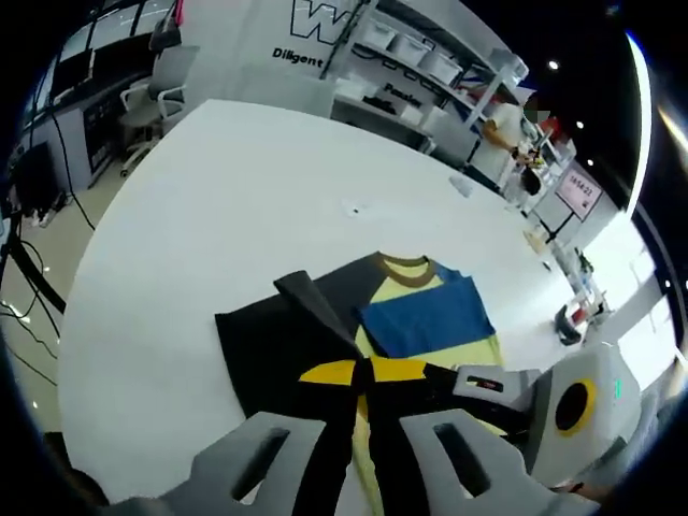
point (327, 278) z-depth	12.4 inches
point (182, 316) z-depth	7.9 inches
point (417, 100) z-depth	87.8 inches
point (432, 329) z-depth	13.1 inches
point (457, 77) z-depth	77.1 inches
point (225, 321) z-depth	8.7 inches
